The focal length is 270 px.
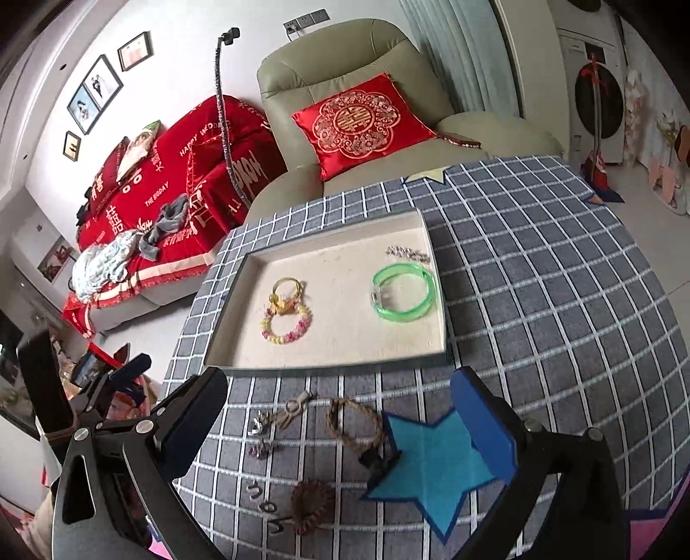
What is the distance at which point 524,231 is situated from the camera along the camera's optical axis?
27.8cm

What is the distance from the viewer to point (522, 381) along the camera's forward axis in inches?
7.36

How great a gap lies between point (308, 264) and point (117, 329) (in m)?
2.679

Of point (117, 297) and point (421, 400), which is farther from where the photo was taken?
point (117, 297)

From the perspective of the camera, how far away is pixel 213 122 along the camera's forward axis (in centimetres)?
117.4

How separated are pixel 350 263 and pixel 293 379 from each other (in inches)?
6.76

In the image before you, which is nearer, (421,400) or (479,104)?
(421,400)

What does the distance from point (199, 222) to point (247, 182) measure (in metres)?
0.301

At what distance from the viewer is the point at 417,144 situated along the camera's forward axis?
0.717 metres

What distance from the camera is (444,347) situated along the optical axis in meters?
0.206

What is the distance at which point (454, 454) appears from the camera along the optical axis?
0.177m

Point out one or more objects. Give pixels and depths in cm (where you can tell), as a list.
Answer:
- pale knotted charm [293,407]: 26.1 cm
- checked tablecloth [539,302]: 22.0 cm
- dark beaded bracelet [313,502]
- tray [328,365]: 24.1 cm
- silver clip [408,254]: 32.4 cm
- blue felt star [431,465]: 17.9 cm

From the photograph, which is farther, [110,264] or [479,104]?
[110,264]

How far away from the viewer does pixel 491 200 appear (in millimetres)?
336

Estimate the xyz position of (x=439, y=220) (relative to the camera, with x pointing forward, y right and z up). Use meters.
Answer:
(0.351, 0.145, 0.105)

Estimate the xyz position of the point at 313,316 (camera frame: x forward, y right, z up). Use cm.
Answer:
(32.7, -3.0, -2.8)

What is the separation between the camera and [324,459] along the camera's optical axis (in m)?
0.217

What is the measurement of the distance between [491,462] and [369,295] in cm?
25.7
